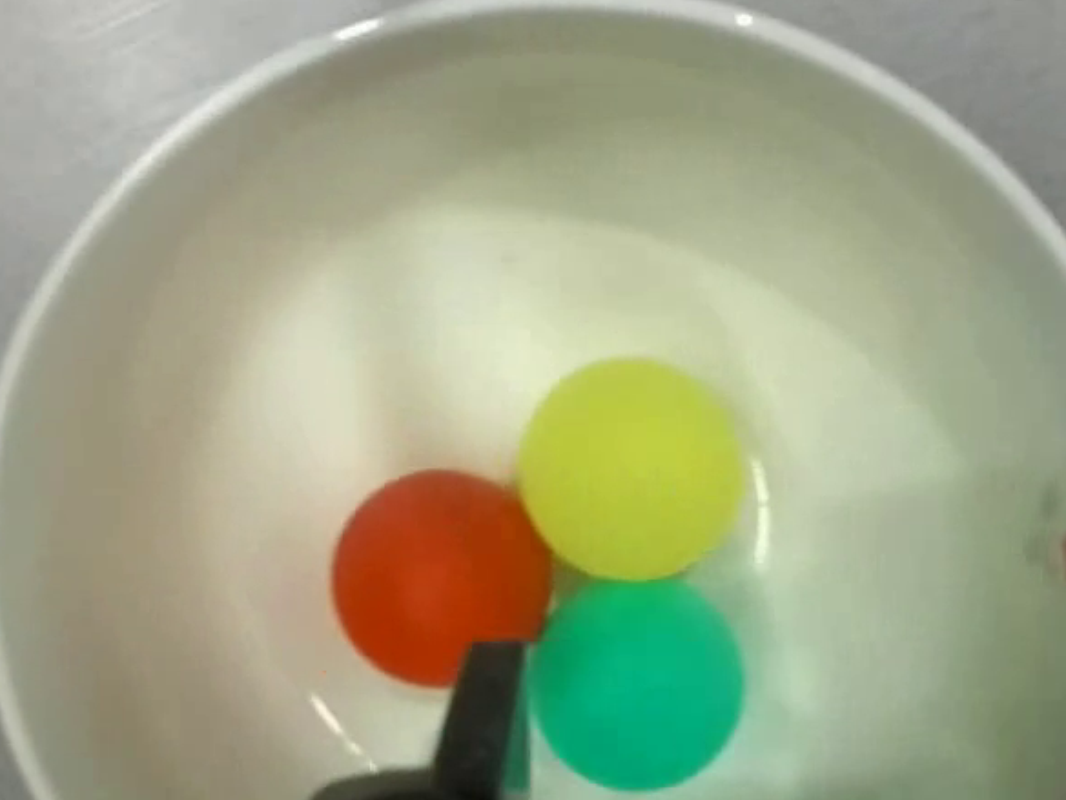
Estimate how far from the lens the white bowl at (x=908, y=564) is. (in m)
0.251m

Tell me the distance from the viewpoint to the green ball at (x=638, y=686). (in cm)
23.7cm

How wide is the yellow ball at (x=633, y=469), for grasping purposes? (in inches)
1.6in

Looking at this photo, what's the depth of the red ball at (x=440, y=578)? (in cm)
22.8cm

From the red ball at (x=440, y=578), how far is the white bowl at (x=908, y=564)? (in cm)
8.8cm

